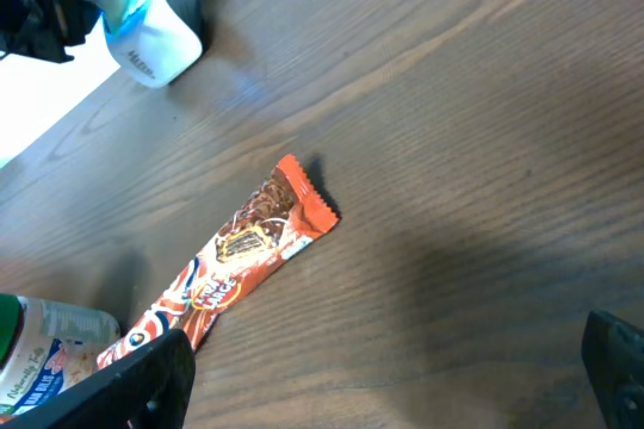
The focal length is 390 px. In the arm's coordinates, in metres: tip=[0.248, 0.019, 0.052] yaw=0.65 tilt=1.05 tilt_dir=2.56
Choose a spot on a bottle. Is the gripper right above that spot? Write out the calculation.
Bottle: at (56, 334)
Going straight down, the gripper lands at: (463, 382)
Offset right in the image ~ -0.242 m
Offset up in the image ~ 0.036 m
Image right, in the arm's axes = (cos(yaw), sin(yaw)) = (cos(0.65), sin(0.65)) = (0.796, 0.605)
Image up, in the arm's axes = (-sin(yaw), cos(yaw)) = (-0.605, 0.796)
Move = offset right * image right + offset up * image up = -0.242 * (0.796, 0.605) + 0.036 * (-0.605, 0.796) = (-0.214, -0.118) m
Target = tip + move = (0.248, 0.019) + (-0.214, -0.118) = (0.034, -0.099) m
Distance to move = sqrt((-0.214)**2 + (-0.118)**2) = 0.244 m
Lined up (within 0.02 m)? 0.244 >= 0.02, so no
